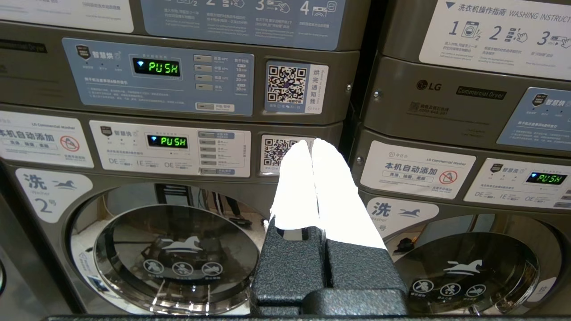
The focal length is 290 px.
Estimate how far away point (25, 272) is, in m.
0.774
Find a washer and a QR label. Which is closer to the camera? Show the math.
Washer: pixel (469, 205), depth ≈ 60.3 cm
QR label: pixel (286, 77), depth ≈ 47.8 cm
Comparison: 47.8 < 60.3
Closer: QR label
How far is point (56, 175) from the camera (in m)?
0.574
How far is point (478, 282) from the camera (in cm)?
78.7
